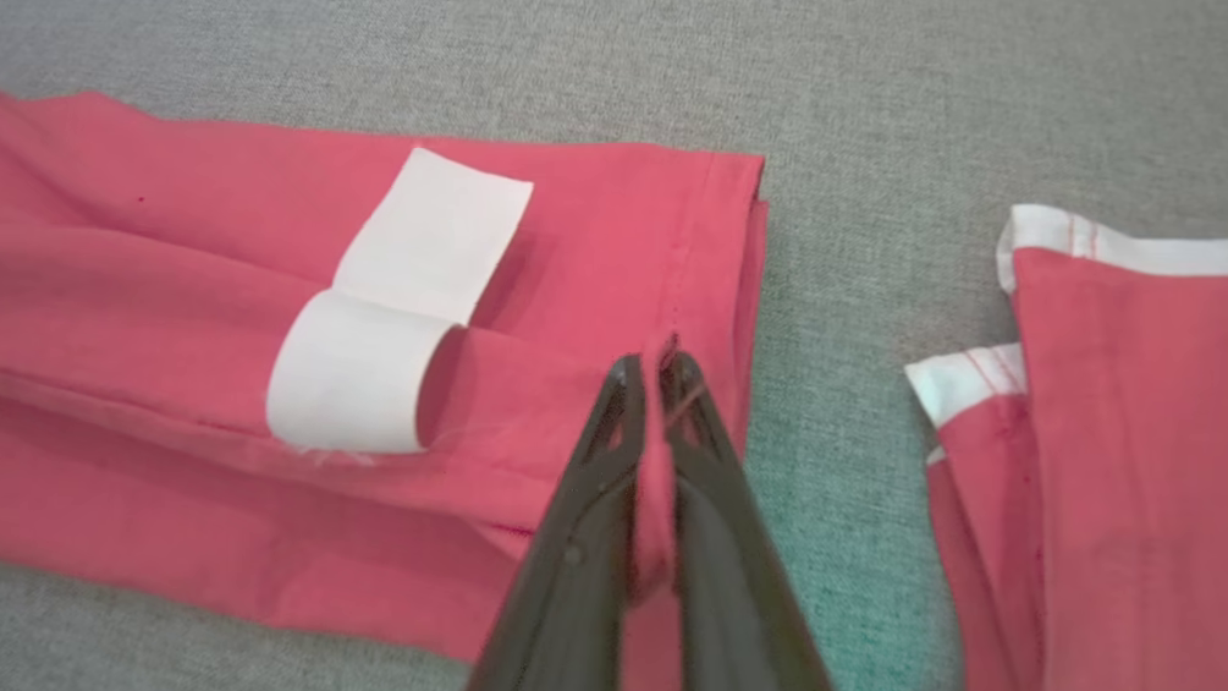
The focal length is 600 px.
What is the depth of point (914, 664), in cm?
11.6
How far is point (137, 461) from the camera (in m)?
0.13
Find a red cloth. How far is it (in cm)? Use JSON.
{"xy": [104, 242], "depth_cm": 12.0}
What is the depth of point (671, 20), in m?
0.18
